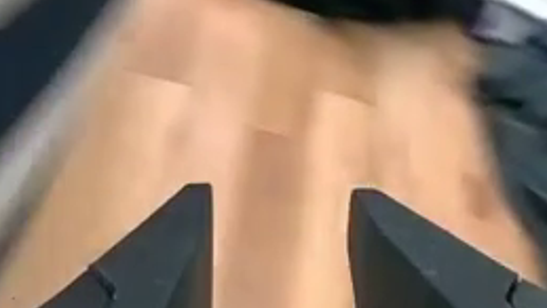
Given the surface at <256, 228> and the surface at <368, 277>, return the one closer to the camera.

The surface at <368, 277>.

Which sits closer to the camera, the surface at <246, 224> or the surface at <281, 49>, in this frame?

Looks like the surface at <246, 224>.

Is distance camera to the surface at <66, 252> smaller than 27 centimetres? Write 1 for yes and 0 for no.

0

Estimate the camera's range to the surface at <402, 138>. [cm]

Maybe 47.4 centimetres.

